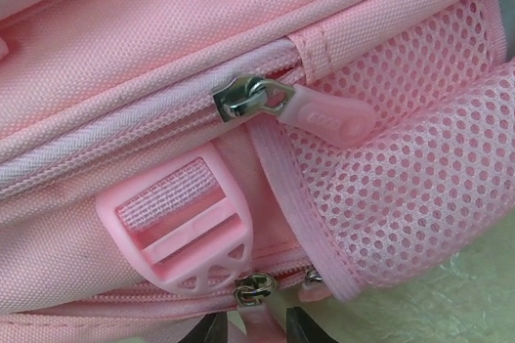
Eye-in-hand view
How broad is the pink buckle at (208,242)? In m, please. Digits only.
0.03
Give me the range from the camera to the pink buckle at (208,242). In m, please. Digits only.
0.09
